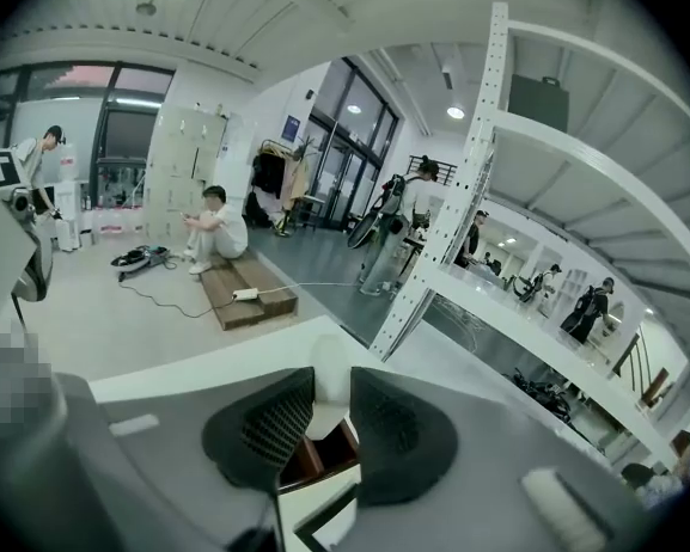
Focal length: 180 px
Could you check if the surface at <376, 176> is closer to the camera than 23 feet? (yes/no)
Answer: Yes
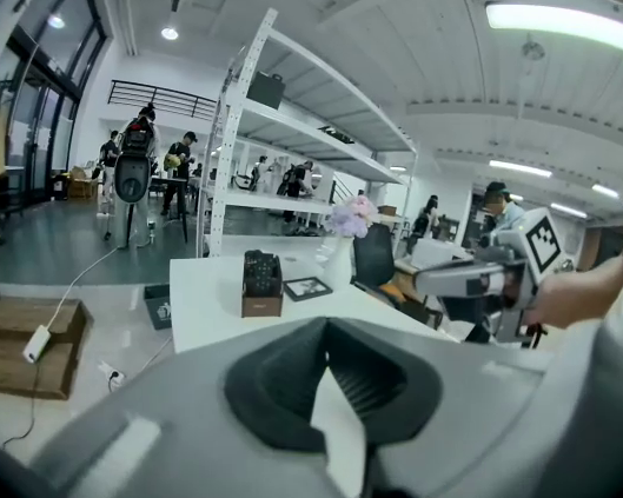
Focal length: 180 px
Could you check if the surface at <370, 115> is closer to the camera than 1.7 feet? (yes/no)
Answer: No
